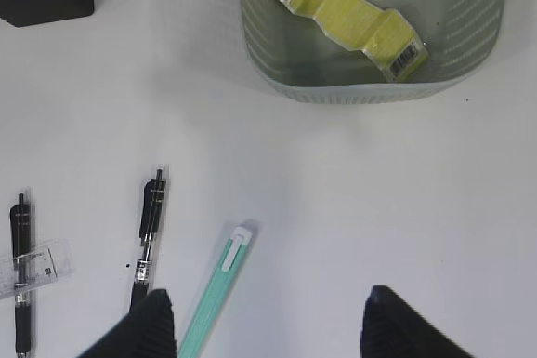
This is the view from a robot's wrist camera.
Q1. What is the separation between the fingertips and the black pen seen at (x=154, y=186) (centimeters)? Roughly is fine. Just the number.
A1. 26

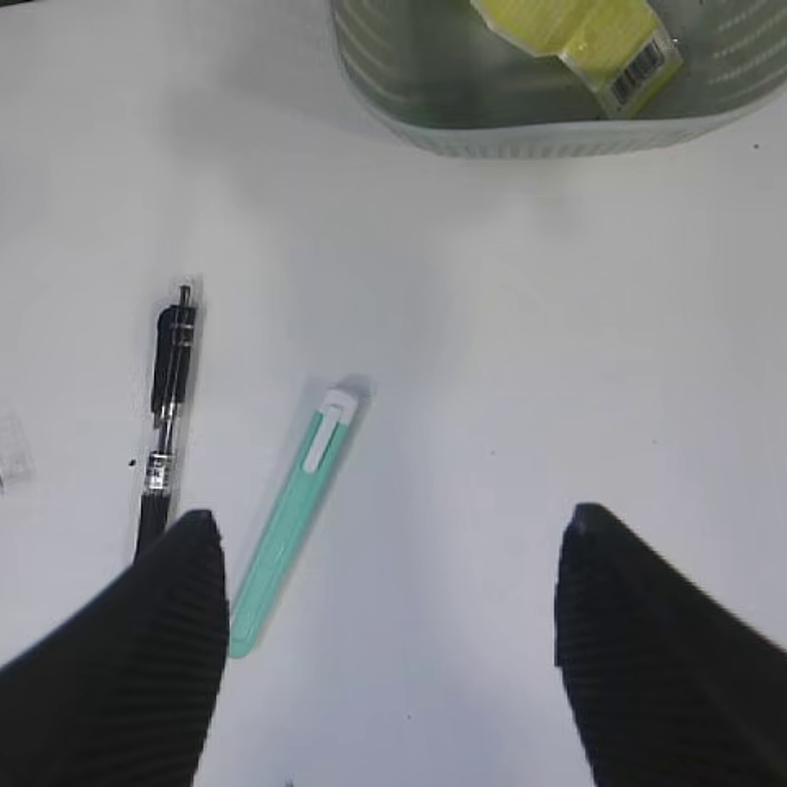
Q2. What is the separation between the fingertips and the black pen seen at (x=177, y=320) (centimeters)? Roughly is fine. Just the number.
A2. 25

